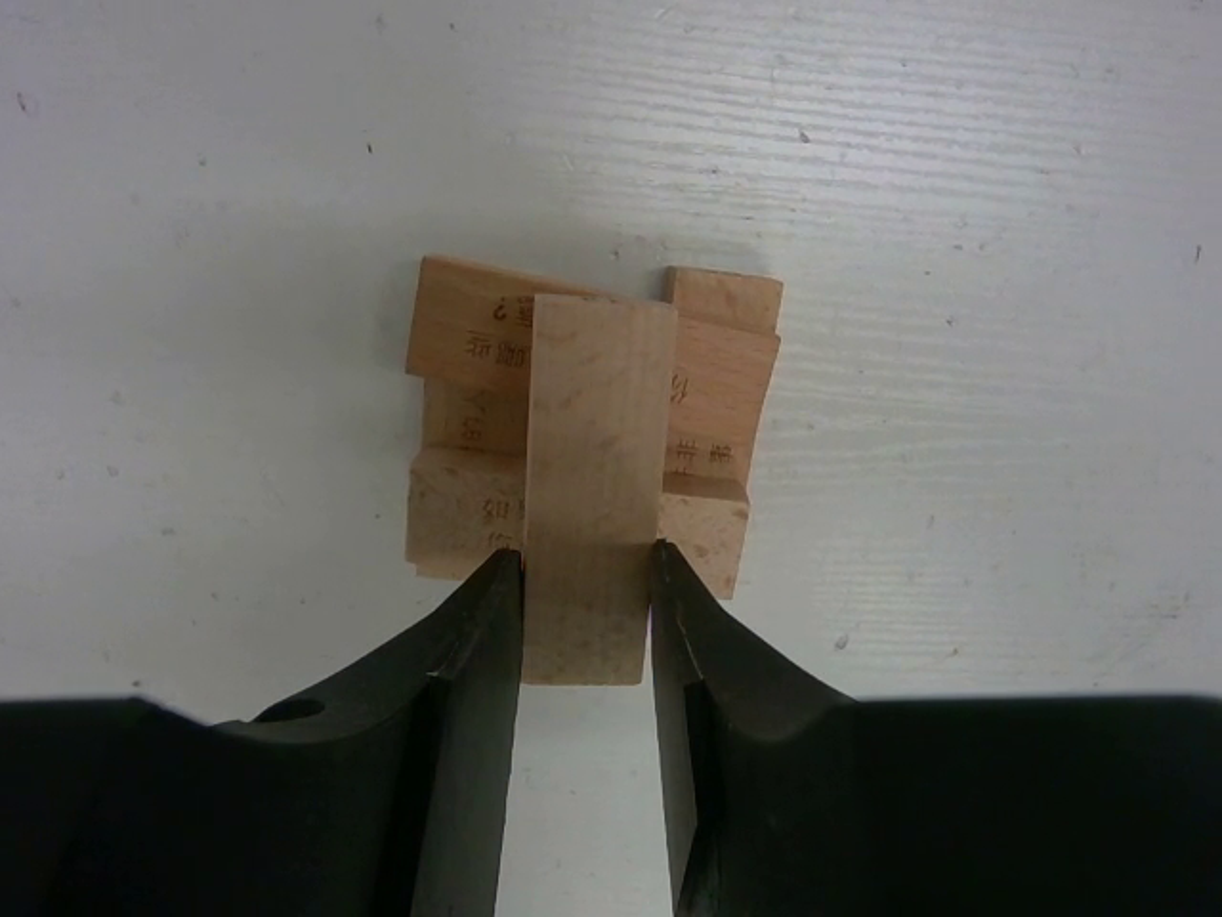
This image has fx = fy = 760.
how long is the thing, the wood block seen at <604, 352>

Best guess, 7.4 centimetres.

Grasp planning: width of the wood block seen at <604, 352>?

2.4 centimetres wide.

